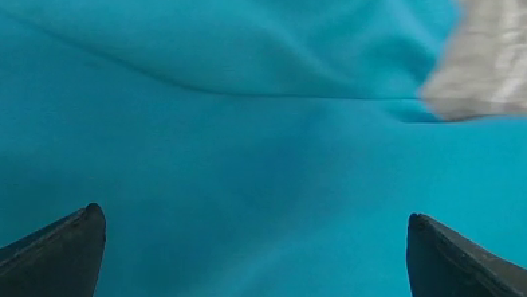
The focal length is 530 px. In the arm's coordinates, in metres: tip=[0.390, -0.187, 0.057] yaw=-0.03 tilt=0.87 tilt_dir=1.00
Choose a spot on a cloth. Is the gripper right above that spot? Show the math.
Cloth: at (193, 43)
Going straight down, the gripper lands at: (193, 192)
Gap right in the picture ≈ -0.001 m
Gap up in the picture ≈ 0.051 m
Picture right, in the arm's axes = (cos(yaw), sin(yaw)) = (cos(-0.03), sin(-0.03)) = (1.000, -0.030)
Picture up, in the arm's axes = (-sin(yaw), cos(yaw)) = (0.030, 1.000)
Move = gap right · picture right + gap up · picture up = -0.001 · (1.000, -0.030) + 0.051 · (0.030, 1.000) = (0.001, 0.051) m
Target = tip + move = (0.390, -0.187) + (0.001, 0.051) = (0.391, -0.136) m
Distance to move = √(0.001² + 0.051²) = 0.051 m
Lined up (within 0.02 m)? 0.051 ≥ 0.02, so no
